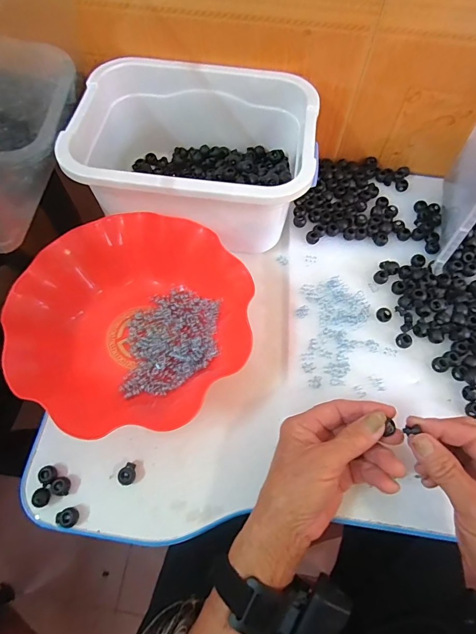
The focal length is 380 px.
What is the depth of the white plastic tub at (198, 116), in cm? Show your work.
Endpoints: (55, 154), (315, 154)
Real size: about 29.7 cm
Size in pixels = 315 - 55 = 260 px
Distance from the camera = focal length * real size / size in pixels = 380 * 29.7 / 260 = 43.4 cm
